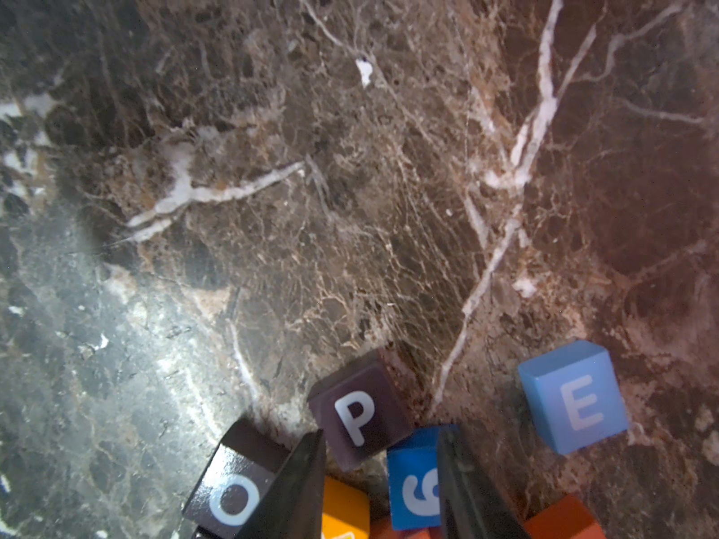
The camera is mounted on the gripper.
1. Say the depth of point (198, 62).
Looks like 119 mm.
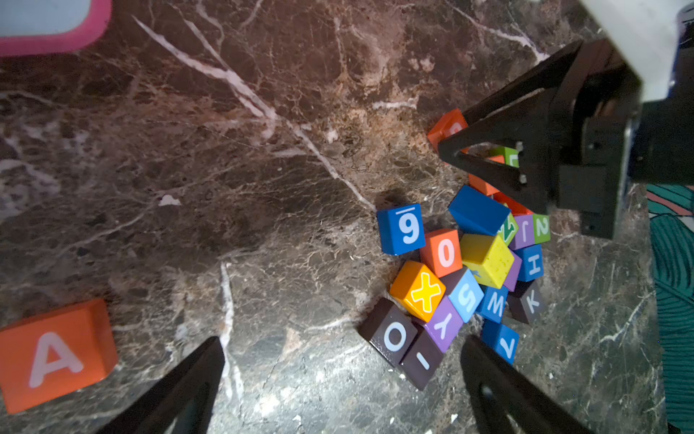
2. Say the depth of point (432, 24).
Looks like 206 mm.
